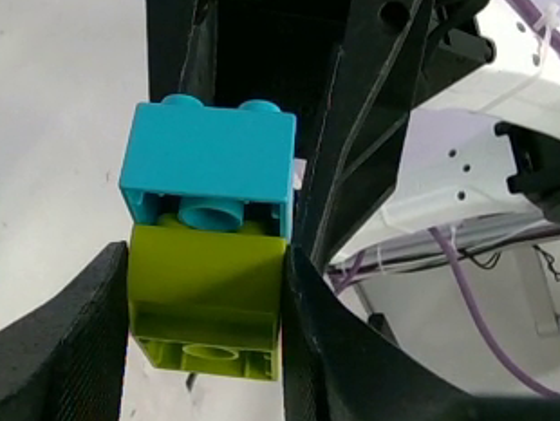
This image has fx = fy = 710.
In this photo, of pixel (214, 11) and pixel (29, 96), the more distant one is pixel (29, 96).
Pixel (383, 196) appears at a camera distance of 8.8in.
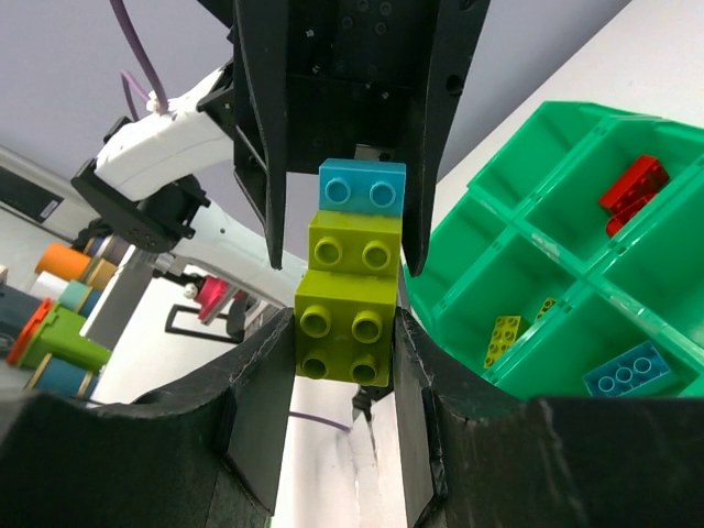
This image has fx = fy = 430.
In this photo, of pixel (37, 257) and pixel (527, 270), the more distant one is pixel (37, 257).
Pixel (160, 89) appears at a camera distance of 14.3in.
